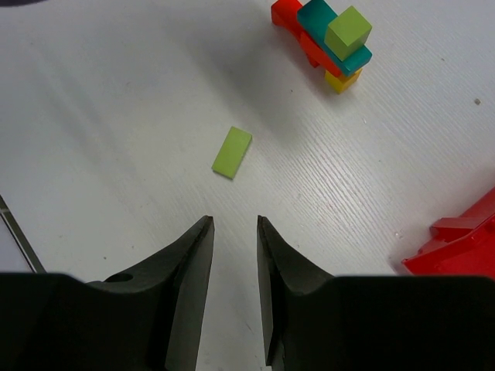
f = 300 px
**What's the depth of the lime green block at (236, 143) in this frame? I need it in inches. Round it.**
That's 13 inches.

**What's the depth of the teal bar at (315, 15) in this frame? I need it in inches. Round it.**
That's 11 inches.

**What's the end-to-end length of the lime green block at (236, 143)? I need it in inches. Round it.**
I'd guess 2 inches.

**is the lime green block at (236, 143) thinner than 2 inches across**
Yes.

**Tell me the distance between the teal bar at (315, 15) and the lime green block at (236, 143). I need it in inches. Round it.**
About 5 inches.

